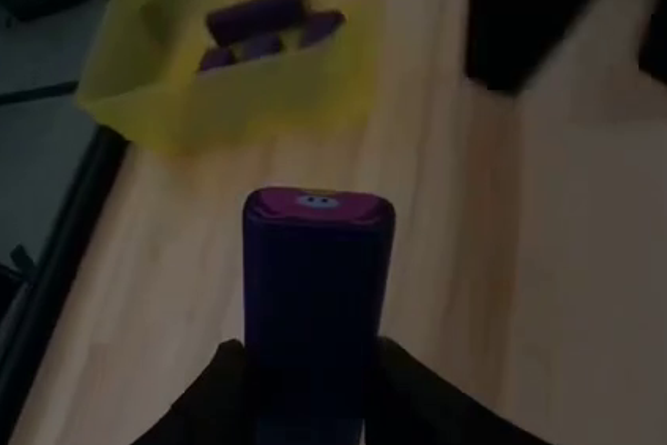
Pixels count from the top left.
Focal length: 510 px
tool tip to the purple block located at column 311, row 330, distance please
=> 0.020 m.
